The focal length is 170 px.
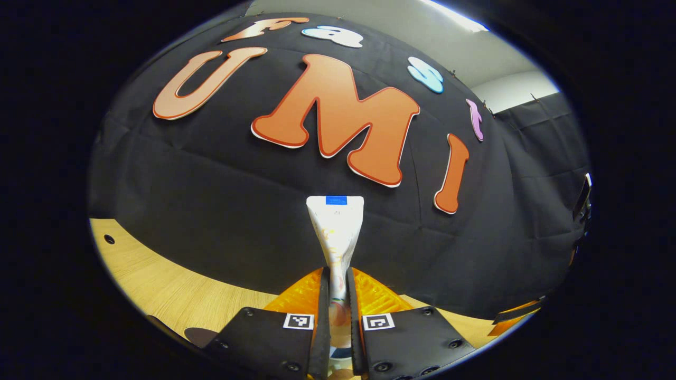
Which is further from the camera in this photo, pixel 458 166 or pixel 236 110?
pixel 458 166

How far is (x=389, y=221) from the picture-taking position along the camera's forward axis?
1.364 ft

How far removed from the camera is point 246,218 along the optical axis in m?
0.31

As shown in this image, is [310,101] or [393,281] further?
[393,281]

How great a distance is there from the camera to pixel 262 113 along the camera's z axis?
11.61 inches

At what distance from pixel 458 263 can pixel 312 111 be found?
2.810 ft

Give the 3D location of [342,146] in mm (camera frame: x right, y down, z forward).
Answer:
(11, -115, 353)

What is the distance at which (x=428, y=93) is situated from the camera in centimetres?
43.5

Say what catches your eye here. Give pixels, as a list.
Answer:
- blue strip [336,200]

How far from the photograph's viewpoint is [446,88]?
1.554 ft

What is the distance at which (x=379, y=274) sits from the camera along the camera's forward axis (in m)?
0.43

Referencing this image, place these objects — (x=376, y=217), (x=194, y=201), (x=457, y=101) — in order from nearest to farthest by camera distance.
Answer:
(x=194, y=201), (x=376, y=217), (x=457, y=101)

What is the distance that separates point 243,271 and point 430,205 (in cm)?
54.9

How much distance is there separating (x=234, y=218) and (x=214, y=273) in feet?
0.62

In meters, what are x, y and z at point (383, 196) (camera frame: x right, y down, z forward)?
(0.112, 0.007, 0.401)

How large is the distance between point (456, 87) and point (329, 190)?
2.787ft

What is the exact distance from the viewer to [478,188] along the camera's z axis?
0.56m

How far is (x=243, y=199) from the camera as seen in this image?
30.3 cm
